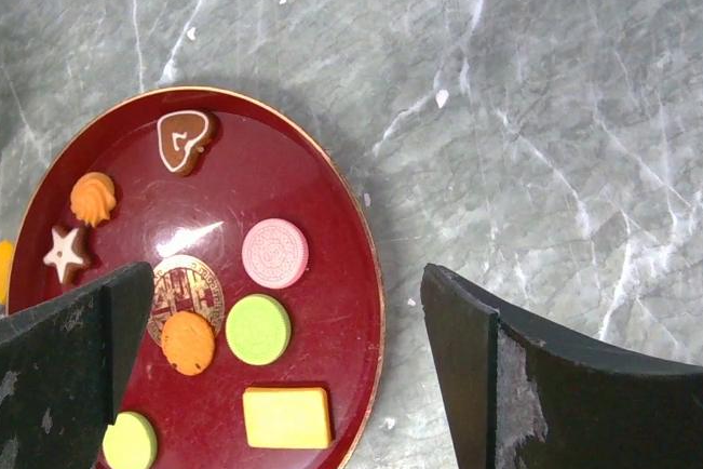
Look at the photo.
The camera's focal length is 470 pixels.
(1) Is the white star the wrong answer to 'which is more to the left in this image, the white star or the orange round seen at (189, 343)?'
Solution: no
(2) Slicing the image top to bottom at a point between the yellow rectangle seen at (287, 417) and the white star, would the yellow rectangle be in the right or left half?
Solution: right
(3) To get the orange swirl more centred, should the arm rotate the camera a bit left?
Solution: yes
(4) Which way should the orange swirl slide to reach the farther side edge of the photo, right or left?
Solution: right
